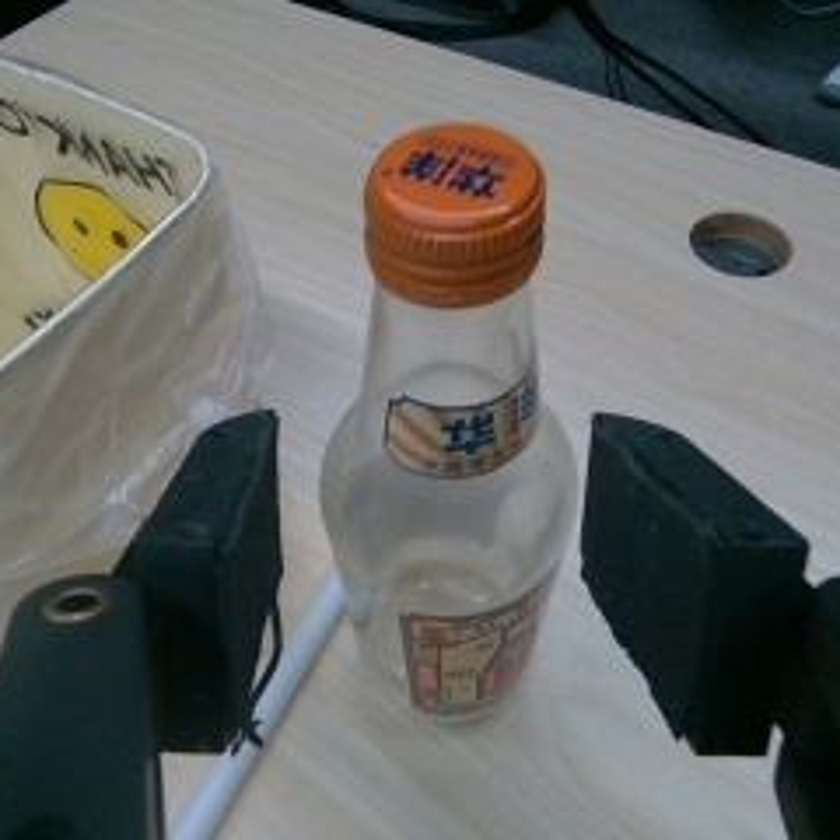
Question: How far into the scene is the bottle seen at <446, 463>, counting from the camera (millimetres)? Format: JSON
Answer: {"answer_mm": 146}

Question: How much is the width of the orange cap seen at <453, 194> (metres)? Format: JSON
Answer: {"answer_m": 0.026}

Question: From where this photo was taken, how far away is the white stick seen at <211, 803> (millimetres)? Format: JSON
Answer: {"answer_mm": 253}

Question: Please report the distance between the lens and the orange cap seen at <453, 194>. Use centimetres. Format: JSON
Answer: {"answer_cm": 11.0}

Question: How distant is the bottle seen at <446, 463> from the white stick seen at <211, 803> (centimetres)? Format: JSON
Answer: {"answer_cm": 17.4}

